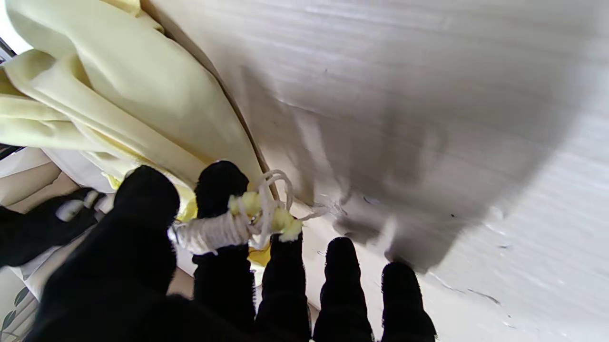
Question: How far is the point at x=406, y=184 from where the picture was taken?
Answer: The distance from the camera to the point at x=406, y=184 is 10.1 cm.

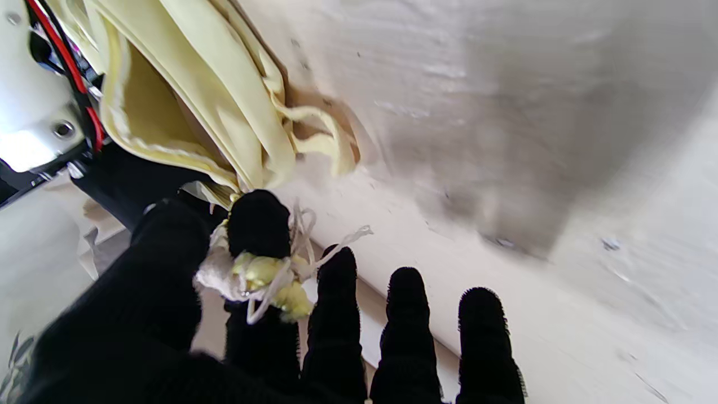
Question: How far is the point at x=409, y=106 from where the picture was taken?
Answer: The distance from the camera to the point at x=409, y=106 is 13.1 cm.

